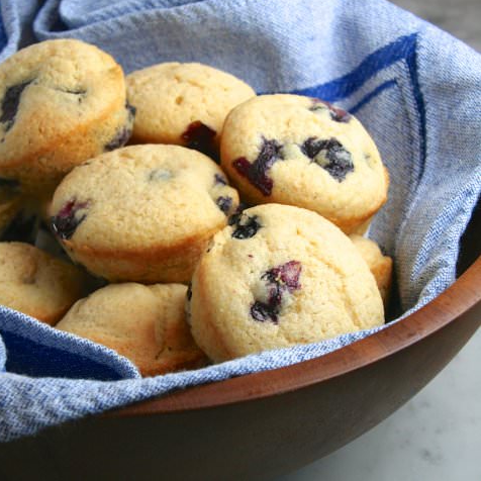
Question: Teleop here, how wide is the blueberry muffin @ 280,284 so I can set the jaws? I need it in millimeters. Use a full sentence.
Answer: To fit around the blueberry muffin @ 280,284, the fingers should spread 64 mm.

